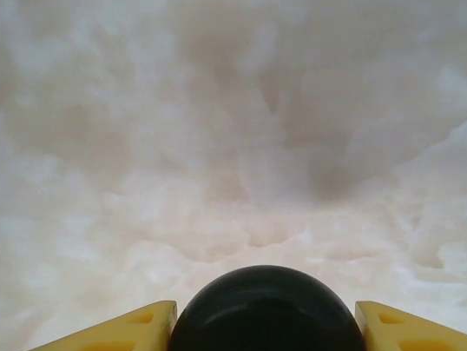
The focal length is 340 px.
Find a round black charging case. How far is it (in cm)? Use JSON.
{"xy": [266, 330], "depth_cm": 7.9}
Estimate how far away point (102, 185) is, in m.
0.180
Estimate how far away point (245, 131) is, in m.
0.163
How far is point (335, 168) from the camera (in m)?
0.156
